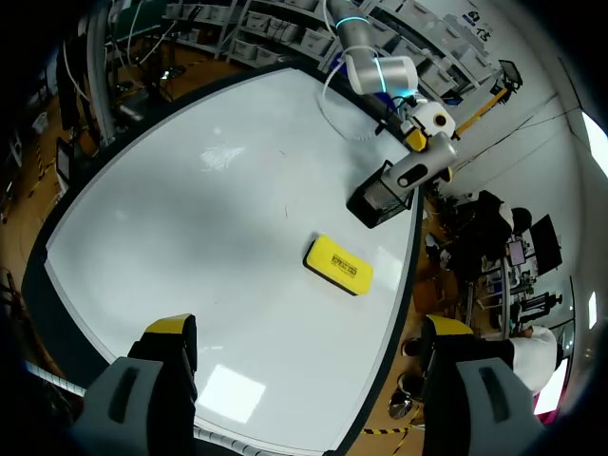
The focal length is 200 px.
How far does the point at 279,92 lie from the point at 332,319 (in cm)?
54.3

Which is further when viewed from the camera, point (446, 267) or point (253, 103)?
point (446, 267)

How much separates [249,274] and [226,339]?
0.093 meters

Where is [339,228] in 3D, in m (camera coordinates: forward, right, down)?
(0.345, 0.053, -0.007)

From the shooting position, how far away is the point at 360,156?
0.463m

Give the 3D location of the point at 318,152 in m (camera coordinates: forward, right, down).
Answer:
(0.400, 0.020, -0.169)

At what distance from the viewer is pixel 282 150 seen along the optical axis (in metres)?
0.359

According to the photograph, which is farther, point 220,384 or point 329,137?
point 329,137

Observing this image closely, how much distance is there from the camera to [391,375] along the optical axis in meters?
1.108

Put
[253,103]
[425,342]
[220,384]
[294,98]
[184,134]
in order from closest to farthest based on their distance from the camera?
[425,342] < [220,384] < [184,134] < [253,103] < [294,98]

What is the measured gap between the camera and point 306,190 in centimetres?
34.6

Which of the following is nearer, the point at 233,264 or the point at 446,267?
the point at 233,264

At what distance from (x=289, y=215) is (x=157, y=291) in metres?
0.224

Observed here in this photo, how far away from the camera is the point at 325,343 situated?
25.8 cm

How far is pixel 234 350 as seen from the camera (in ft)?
0.675

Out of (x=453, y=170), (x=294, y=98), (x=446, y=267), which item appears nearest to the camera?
(x=294, y=98)

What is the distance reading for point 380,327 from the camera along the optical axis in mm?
307

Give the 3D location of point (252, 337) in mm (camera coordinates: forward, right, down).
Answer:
(222, -72, 134)

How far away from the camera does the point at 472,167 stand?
1.848 metres

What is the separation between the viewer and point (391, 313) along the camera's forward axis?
1.073 ft

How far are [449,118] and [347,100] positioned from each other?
43.0cm

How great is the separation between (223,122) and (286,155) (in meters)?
0.148

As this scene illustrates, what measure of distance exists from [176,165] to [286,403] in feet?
1.280
